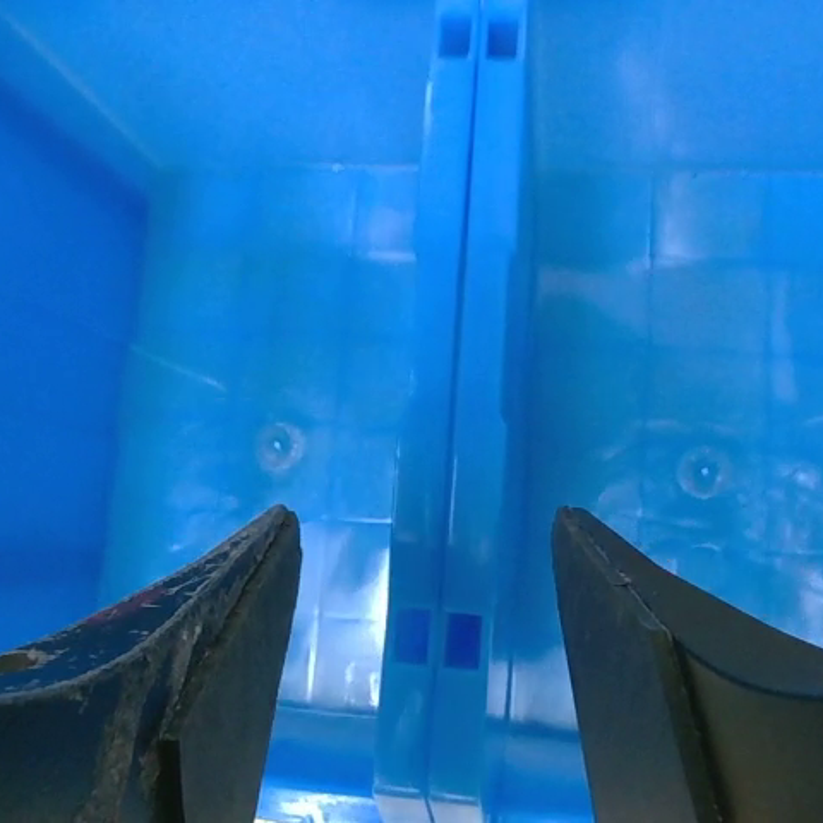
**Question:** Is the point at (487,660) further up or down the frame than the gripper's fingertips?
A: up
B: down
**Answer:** B

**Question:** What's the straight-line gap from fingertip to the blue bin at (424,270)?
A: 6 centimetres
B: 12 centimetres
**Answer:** A

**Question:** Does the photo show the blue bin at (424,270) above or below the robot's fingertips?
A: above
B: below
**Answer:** A

